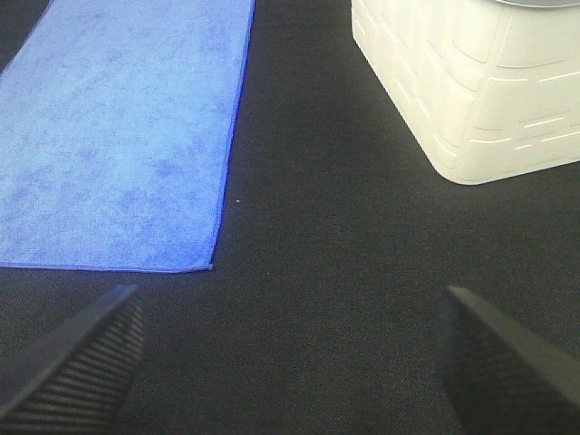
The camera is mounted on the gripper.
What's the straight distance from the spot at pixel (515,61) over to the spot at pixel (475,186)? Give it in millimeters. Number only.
150
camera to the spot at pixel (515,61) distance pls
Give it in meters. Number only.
0.295
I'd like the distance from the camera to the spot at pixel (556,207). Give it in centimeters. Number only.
40.3
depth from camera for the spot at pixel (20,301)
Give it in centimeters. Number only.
38.6
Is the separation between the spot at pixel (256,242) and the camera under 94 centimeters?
yes
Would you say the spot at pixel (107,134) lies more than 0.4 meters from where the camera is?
yes
